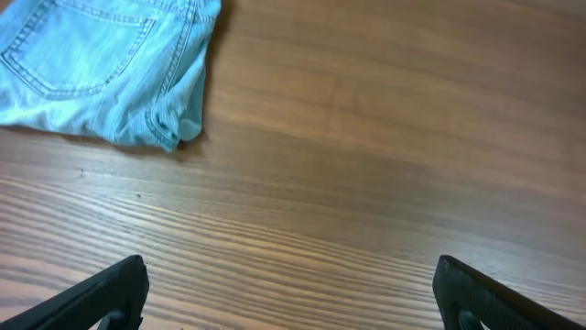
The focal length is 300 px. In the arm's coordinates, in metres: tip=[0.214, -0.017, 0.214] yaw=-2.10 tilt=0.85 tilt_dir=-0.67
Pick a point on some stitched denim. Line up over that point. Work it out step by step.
Stitched denim: at (103, 64)
Going straight down, the gripper lands at: (254, 281)
Gap right in the image ≈ -0.184 m
Gap up in the image ≈ 0.223 m
Image right, in the arm's axes = (cos(yaw), sin(yaw)) = (cos(-2.10), sin(-2.10)) = (-0.505, -0.863)
Image up, in the arm's axes = (-sin(yaw), cos(yaw)) = (0.863, -0.505)
Move = gap right * image right + gap up * image up = -0.184 * (-0.505, -0.863) + 0.223 * (0.863, -0.505) = (0.285, 0.046) m
New position = tip + move = (0.214, -0.017) + (0.285, 0.046) = (0.499, 0.029) m
Distance to move = sqrt(0.285^2 + 0.046^2) = 0.289 m
Lined up before moving (within 0.02 m)? 0.289 >= 0.02, so no
